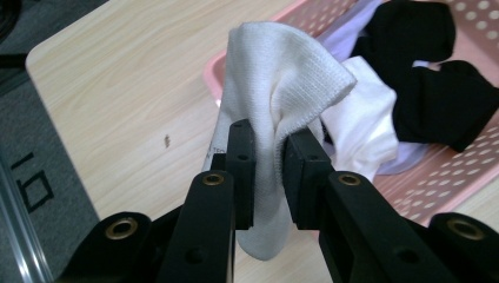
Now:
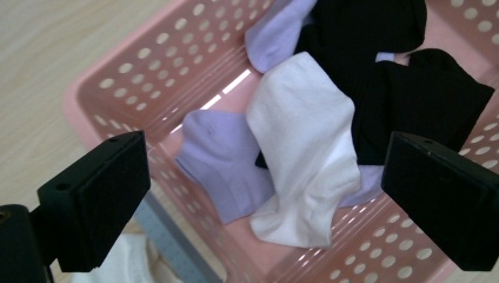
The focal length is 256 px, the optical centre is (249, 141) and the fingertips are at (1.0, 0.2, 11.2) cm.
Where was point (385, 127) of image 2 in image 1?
[418, 114]
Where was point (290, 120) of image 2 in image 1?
[347, 101]
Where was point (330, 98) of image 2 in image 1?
[377, 89]
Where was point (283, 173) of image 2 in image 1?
[341, 136]
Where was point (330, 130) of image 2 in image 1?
[376, 111]
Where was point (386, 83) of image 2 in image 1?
[421, 82]
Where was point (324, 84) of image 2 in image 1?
[373, 79]
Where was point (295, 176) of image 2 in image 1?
[350, 140]
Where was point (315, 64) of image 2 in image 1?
[367, 64]
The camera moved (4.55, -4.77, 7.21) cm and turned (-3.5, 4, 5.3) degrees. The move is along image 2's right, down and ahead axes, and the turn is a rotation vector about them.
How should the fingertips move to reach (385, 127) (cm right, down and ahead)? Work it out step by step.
Same point in image 1: (418, 114)
Lens distortion: small
Corrected for the turn = (418, 114) rotated by (3.5, -4, -5.3) degrees = (391, 85)
Shift in y = 85 - 127 = -42 px
Pixels from centre = 85 - 141 = -56 px
Depth = (focal length * move down - pixels from centre * move ahead) / shift = (256 * (-4.77) - (-56) * 7.21) / (-42) = (-1221.12 - (-403.76)) / (-42) = -817.36 / (-42) = 19.5 cm
Right of the camera = (x - centre x) * depth / focal length = (385 - 249) * 19.5 / 256 = 10.4 cm
Down from the camera = (y - centre y) * depth / focal length = (127 - 141) * 19.5 / 256 = -1.1 cm
From the fingertips = (right, down, depth) - fingertips = (10.4, -1.1, 19.5) - (1.0, 0.2, 11.2) = (9.4, -1.3, 8.3) cm
Between the fingers? no
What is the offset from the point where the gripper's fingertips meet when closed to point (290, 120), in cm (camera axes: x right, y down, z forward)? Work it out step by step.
Same point in image 1: (347, 101)
Lens distortion: small
Corrected for the turn = (347, 101) rotated by (3.5, -4, -5.3) degrees = (323, 78)
Shift in y = 78 - 120 = -42 px
Pixels from centre = 78 - 141 = -63 px
Depth = (focal length * move down - pixels from centre * move ahead) / shift = (256 * (-4.77) - (-63) * 7.21) / (-42) = (-1221.12 - (-454.23)) / (-42) = -766.89 / (-42) = 18.3 cm
Right of the camera = (x - centre x) * depth / focal length = (290 - 249) * 18.3 / 256 = 2.9 cm
Down from the camera = (y - centre y) * depth / focal length = (120 - 141) * 18.3 / 256 = -1.5 cm
From the fingertips = (right, down, depth) - fingertips = (2.9, -1.5, 18.3) - (1.0, 0.2, 11.2) = (1.9, -1.7, 7.1) cm
Between the fingers? no
